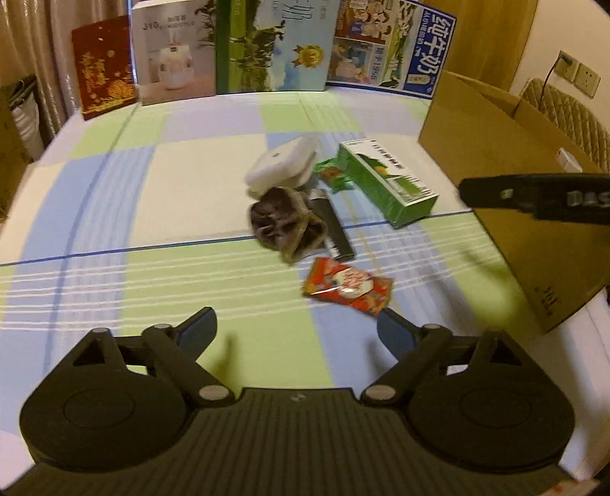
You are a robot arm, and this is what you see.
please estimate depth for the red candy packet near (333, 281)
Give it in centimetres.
21.7
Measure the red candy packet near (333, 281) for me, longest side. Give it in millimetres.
67
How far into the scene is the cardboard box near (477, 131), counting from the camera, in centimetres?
27.9
